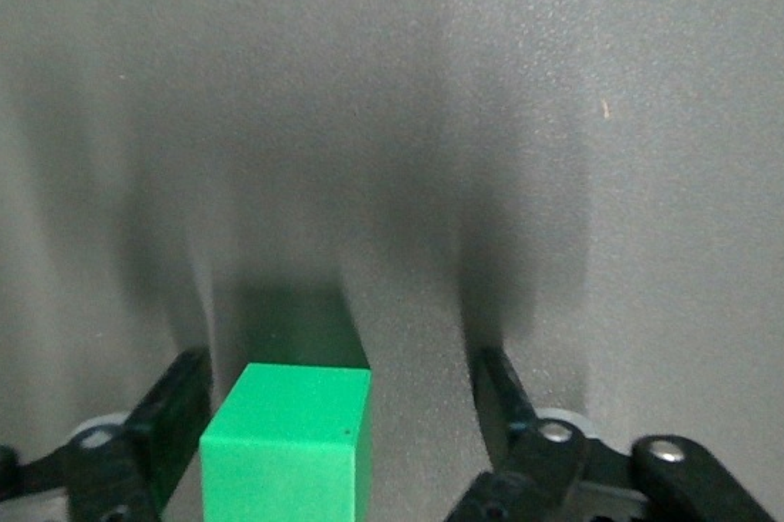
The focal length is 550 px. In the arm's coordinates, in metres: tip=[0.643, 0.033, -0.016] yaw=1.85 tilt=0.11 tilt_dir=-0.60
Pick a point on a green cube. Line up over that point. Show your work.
Green cube: at (290, 444)
Where the gripper would land: (342, 395)
Offset right in the picture ≈ -0.004 m
Offset up in the picture ≈ 0.014 m (as if seen from straight overhead; perspective puts the point's pixel below the landing spot)
Picture right, in the arm's axes = (cos(yaw), sin(yaw)) = (cos(1.85), sin(1.85)) = (-0.276, 0.961)
Picture up, in the arm's axes = (-sin(yaw), cos(yaw)) = (-0.961, -0.276)
Move = offset right × picture right + offset up × picture up = -0.004 × (-0.276, 0.961) + 0.014 × (-0.961, -0.276) = (-0.012, -0.008) m
Goal = tip + move = (0.643, 0.033) + (-0.012, -0.008) = (0.631, 0.025) m
Length of the move = √((-0.012)² + (-0.008)²) = 0.014 m
Already lined up (within 0.02 m)? 0.014 < 0.02, so yes
